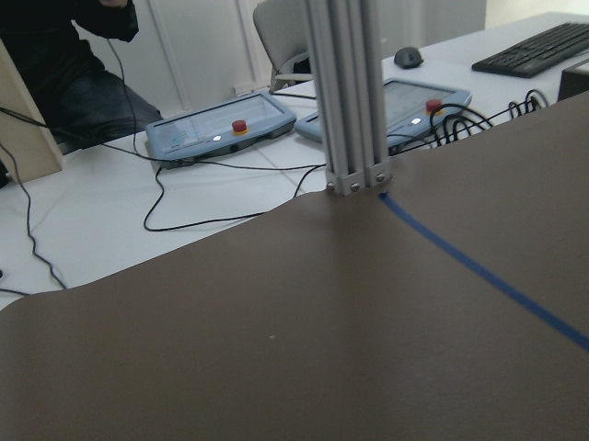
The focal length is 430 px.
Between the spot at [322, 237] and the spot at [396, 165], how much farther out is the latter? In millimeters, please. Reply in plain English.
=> Relative to the spot at [322, 237], the spot at [396, 165] is further back by 75 mm.
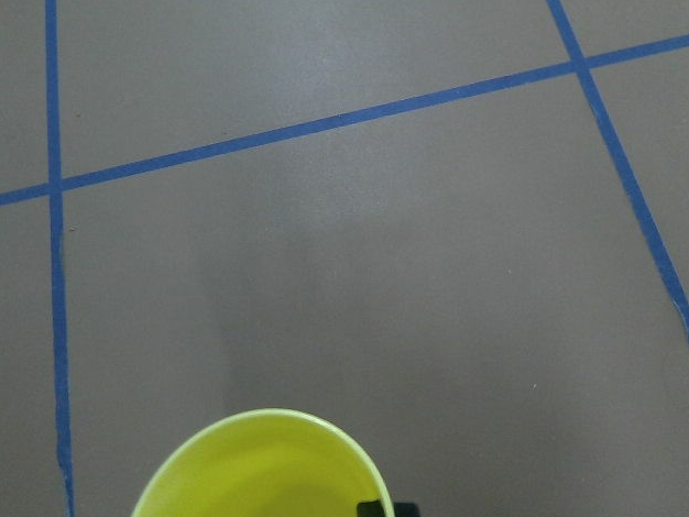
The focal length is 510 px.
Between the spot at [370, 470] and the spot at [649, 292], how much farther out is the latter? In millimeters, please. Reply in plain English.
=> Relative to the spot at [370, 470], the spot at [649, 292] is further back by 166 mm.
